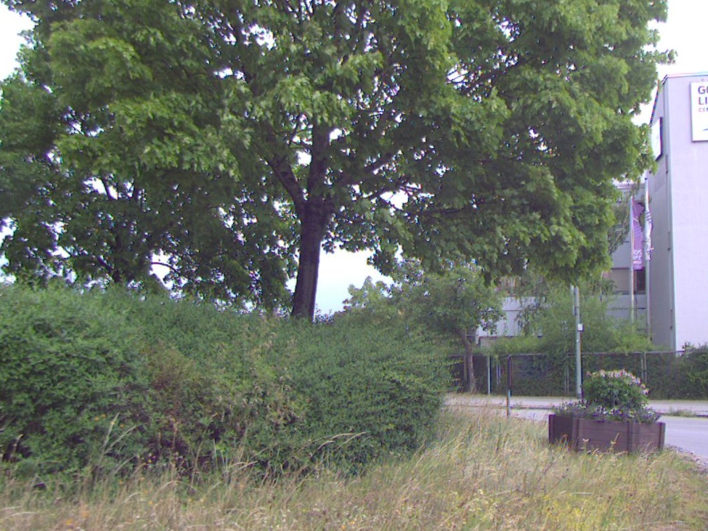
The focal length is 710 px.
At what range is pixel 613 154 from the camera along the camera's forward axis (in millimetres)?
8646

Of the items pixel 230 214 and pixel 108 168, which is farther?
pixel 230 214

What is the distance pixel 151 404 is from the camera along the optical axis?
5.53 m

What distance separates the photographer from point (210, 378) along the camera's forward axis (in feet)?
18.9

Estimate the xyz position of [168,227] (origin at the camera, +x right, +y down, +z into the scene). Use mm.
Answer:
(-4039, -785, 15903)

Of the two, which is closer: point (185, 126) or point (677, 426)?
point (185, 126)

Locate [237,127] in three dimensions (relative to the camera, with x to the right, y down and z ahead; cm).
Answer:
(-112, -128, 710)

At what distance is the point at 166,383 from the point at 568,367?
24.0 m

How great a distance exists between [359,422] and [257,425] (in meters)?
1.16

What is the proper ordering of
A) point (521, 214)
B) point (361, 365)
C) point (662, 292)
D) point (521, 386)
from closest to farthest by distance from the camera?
point (361, 365) < point (521, 214) < point (521, 386) < point (662, 292)

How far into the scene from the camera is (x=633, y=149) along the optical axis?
857cm

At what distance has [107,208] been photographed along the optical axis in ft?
41.2

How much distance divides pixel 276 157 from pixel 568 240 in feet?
11.8

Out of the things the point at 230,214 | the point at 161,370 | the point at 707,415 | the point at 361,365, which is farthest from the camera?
the point at 707,415

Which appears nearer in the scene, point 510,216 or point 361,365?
point 361,365

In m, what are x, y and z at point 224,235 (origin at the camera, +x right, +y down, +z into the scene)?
(-2.47, -0.54, 13.86)

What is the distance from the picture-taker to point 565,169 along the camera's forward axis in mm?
8661

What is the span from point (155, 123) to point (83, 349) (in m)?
2.79

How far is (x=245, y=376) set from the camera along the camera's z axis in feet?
20.1

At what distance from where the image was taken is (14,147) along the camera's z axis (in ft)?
43.3

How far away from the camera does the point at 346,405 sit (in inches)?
254

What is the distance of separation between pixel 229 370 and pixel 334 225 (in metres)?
9.01

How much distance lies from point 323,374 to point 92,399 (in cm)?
208
